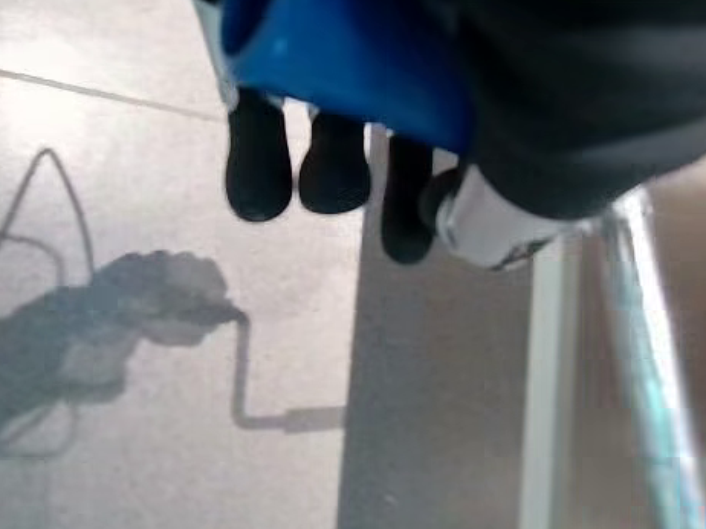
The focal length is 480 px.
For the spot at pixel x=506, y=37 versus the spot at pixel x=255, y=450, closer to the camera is the spot at pixel x=506, y=37.
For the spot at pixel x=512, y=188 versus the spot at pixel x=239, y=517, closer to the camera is the spot at pixel x=512, y=188.
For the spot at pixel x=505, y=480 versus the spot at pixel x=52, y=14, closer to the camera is the spot at pixel x=52, y=14.
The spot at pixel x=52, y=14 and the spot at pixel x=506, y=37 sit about 47.2 cm from each other.
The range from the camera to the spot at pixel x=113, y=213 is 42.5 cm.
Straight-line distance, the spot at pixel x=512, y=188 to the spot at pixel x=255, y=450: 44.4 cm.
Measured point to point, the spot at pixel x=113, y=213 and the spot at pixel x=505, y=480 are 54.3 cm apart.
